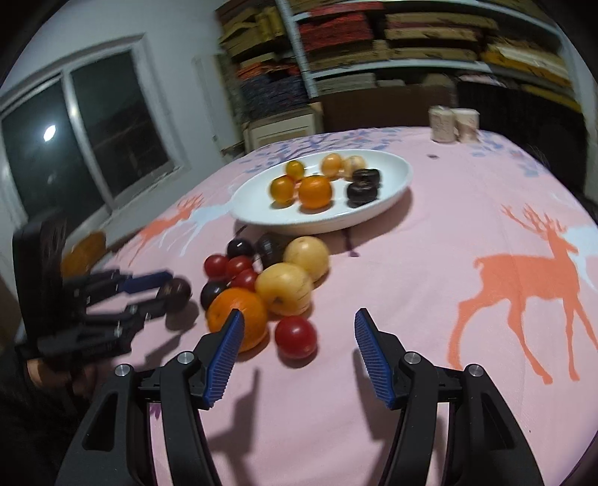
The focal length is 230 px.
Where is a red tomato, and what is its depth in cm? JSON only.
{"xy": [295, 336], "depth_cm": 13.6}
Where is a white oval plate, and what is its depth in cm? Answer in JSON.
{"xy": [254, 206], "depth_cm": 33.0}
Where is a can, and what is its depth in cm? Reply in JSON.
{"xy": [441, 115], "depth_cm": 39.0}
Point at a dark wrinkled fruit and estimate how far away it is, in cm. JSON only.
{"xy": [362, 174], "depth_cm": 28.3}
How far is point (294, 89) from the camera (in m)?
1.34
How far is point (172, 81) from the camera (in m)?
1.03
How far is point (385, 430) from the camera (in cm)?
9.2
